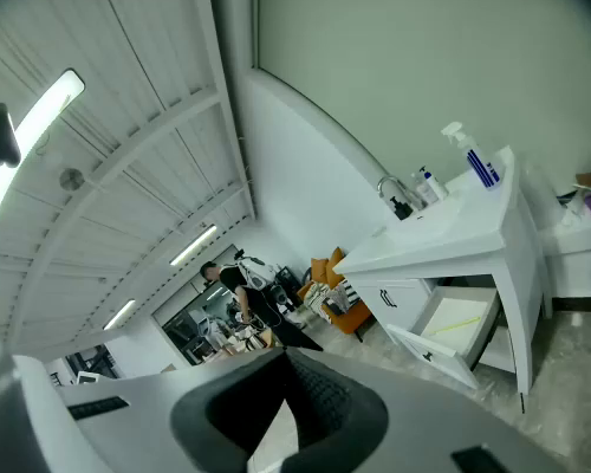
From the camera's point of view, is pixel column 348, row 251 more than 3 metres away? Answer: No
Range to pixel column 322, row 211? [metres] Answer: 1.93
what is distance of pixel column 355, row 200 to the camera
[metres] Answer: 1.38
